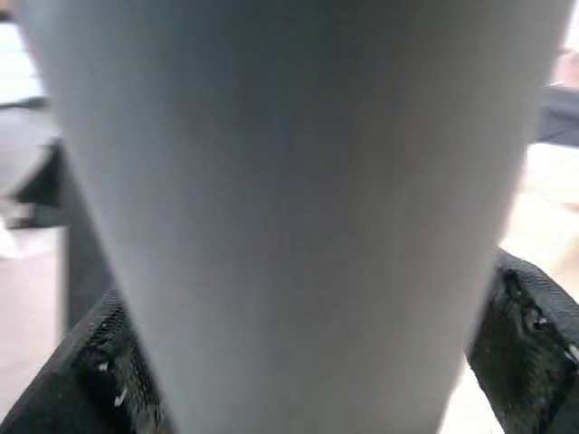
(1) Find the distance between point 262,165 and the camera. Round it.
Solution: 4 centimetres, roughly.
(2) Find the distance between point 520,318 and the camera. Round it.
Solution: 6 centimetres, roughly.
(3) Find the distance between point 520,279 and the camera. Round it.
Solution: 7 centimetres, roughly.
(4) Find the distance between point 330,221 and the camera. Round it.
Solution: 5 centimetres, roughly.
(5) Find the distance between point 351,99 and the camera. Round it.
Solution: 4 centimetres, roughly.
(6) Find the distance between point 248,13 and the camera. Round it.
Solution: 4 centimetres, roughly.
